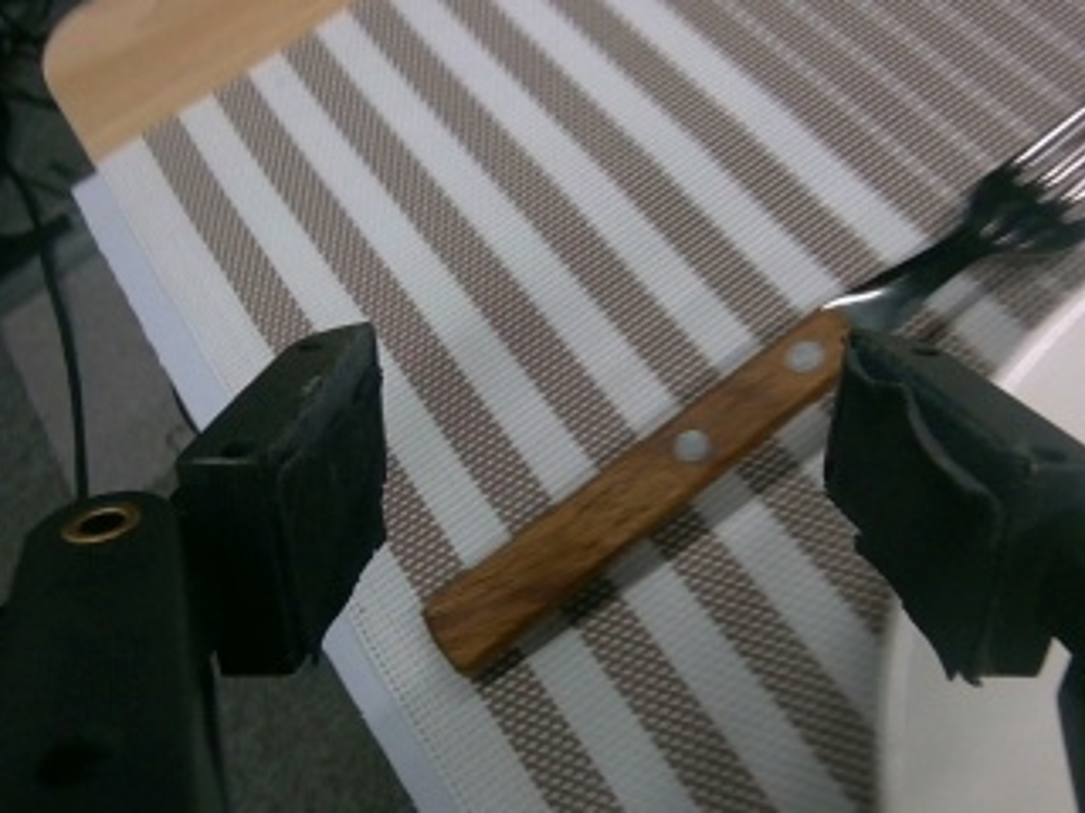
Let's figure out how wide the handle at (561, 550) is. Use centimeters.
1.5
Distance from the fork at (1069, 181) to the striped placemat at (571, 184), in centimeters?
11.6
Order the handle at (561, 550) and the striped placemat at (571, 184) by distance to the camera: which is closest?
handle
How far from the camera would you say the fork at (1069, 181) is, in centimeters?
16.8
